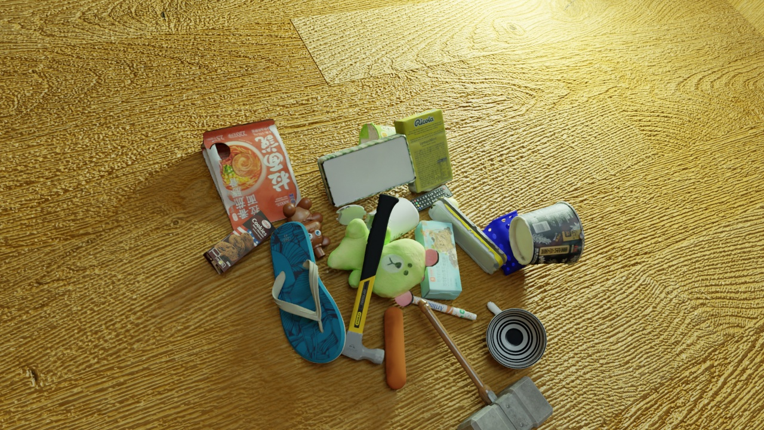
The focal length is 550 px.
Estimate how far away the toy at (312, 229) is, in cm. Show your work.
Opposite edges: (284, 204), (324, 255)
Physical size ≈ 13.5 cm
Size in pixels = √((324 − 284)² + (255 − 204)²) = 65 px
Depth = focal length × physical size ÷ size in pixels = 550 × 13.5 ÷ 65 = 114.2 cm
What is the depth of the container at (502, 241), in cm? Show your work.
Opposite edges: (497, 217), (522, 268)
Physical size ≈ 12.9 cm
Size in pixels = √((522 − 497)² + (268 − 217)²) = 57 px
Depth = focal length × physical size ÷ size in pixels = 550 × 12.9 ÷ 57 = 124.5 cm
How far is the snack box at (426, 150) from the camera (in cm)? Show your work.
Opposite edges: (417, 114), (434, 188)
Physical size ≈ 18.0 cm
Size in pixels = √((434 − 417)² + (188 − 114)²) = 76 px
Depth = focal length × physical size ÷ size in pixels = 550 × 18.0 ÷ 76 = 130.3 cm
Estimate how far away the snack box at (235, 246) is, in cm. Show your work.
Opposite edges: (211, 265), (268, 220)
Physical size ≈ 14.5 cm
Size in pixels = √((268 − 211)² + (265 − 220)²) = 73 px
Depth = focal length × physical size ÷ size in pixels = 550 × 14.5 ÷ 73 = 109.2 cm
